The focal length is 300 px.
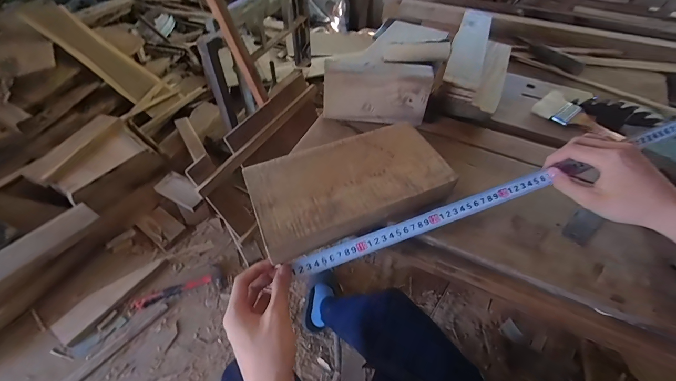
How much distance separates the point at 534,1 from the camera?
1.06 meters

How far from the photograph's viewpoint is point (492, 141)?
515 millimetres

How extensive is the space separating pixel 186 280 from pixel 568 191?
138.5cm

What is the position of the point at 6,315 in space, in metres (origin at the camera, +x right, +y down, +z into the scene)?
(-1.237, 0.465, 1.133)

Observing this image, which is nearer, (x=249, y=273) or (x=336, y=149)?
(x=249, y=273)

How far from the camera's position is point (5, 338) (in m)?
1.15

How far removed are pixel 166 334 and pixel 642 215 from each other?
137.3 cm

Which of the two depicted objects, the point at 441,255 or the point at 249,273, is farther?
the point at 441,255

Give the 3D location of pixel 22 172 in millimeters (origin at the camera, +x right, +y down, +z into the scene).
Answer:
(-1353, -76, 1306)

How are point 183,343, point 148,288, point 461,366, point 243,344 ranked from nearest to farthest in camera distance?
point 243,344 → point 461,366 → point 183,343 → point 148,288

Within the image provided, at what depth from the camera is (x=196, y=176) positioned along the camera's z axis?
1075mm

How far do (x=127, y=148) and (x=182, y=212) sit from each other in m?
0.37

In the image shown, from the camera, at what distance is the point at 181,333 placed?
3.778ft

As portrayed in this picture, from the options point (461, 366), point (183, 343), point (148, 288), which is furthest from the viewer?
point (148, 288)

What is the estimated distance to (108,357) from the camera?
110.0cm

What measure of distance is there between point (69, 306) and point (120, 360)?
13.99 inches

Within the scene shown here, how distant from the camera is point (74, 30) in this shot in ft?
6.09

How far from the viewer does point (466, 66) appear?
0.69 meters

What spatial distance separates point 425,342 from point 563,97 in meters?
0.55

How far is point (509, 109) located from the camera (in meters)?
0.56

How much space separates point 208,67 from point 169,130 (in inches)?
29.16

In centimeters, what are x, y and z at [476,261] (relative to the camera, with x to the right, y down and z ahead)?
(17.6, 9.0, 38.6)

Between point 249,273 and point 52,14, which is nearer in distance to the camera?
point 249,273
